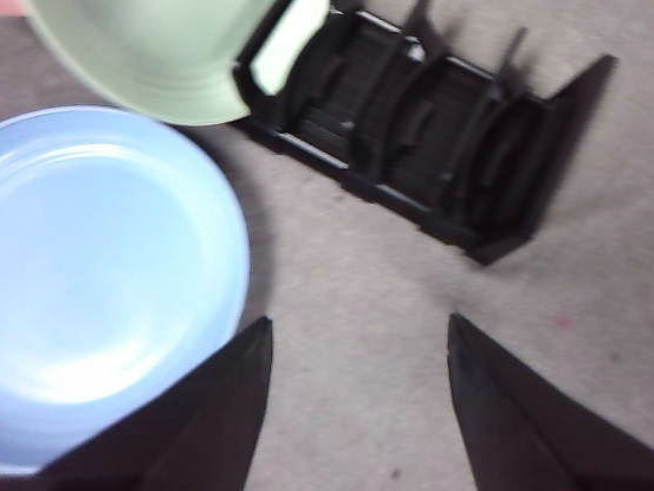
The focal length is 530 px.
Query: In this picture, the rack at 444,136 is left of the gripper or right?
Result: My answer: right.
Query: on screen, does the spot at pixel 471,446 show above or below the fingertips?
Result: The spot at pixel 471,446 appears below the fingertips in the 2D image.
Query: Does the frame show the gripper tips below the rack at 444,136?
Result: Yes.
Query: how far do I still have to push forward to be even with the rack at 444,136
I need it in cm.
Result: About 24.2 cm, forward only.
